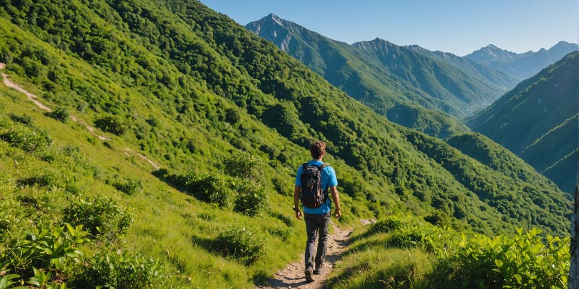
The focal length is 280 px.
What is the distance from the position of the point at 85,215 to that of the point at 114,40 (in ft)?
225

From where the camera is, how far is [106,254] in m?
3.60

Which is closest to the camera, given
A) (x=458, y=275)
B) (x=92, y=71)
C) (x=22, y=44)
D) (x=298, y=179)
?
(x=458, y=275)

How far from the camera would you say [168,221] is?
7.29 m

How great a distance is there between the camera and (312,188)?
6.21 meters

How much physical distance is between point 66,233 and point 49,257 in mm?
329

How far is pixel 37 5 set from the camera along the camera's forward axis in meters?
51.5

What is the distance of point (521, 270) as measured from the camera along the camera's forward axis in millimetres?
3250

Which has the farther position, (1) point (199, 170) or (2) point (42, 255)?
(1) point (199, 170)

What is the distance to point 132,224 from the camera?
5.91m

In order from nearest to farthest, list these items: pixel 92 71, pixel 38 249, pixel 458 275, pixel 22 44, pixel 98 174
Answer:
pixel 38 249 < pixel 458 275 < pixel 98 174 < pixel 22 44 < pixel 92 71

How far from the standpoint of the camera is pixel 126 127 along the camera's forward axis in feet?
108

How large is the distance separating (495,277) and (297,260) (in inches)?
207

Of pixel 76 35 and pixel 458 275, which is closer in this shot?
pixel 458 275

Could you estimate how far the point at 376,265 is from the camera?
5355mm

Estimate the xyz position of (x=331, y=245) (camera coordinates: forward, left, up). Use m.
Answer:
(12.19, -1.81, -4.35)

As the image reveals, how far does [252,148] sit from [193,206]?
169 ft

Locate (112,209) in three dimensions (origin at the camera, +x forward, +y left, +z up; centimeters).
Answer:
(507, 315, -117)

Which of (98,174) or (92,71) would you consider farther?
(92,71)

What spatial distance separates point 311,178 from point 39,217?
481 centimetres

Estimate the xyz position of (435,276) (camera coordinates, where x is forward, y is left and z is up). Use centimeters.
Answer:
(412, -212, -192)

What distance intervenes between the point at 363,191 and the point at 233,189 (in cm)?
5810

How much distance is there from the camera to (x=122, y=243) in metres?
4.86
